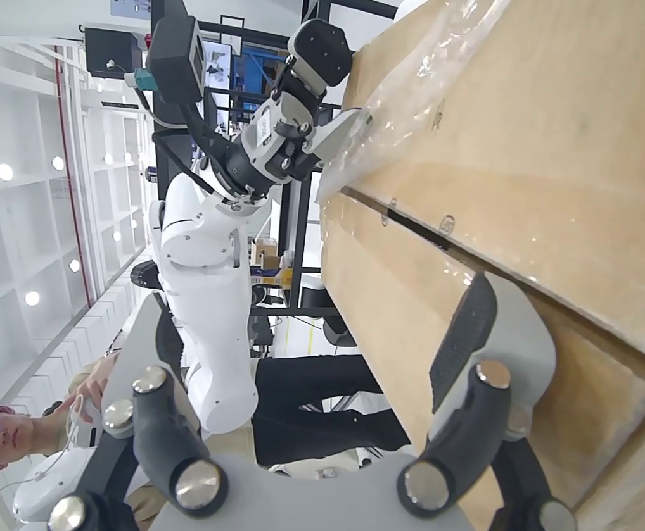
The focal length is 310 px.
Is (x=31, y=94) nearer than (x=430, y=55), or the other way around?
(x=430, y=55)

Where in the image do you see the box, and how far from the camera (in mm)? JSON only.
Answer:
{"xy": [531, 118], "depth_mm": 95}

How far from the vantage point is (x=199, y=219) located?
32.0cm

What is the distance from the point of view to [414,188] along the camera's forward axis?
0.17 metres

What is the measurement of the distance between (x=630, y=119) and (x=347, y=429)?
1050 mm

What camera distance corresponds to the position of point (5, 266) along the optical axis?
3444mm

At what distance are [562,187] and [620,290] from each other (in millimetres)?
32

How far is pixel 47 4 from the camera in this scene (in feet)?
7.65

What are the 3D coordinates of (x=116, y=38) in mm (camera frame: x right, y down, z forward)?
(-1915, -2089, 2642)

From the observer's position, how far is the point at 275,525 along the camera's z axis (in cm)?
5.6

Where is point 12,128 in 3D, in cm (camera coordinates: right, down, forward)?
(-365.7, -161.0, 333.5)

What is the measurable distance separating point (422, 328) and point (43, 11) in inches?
156.99

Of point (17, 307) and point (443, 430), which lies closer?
point (443, 430)

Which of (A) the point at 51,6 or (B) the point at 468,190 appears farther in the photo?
(A) the point at 51,6

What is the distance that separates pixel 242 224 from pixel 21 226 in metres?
4.98

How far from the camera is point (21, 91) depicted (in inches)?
132.51

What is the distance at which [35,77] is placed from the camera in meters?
3.48

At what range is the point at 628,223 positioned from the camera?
6.6cm
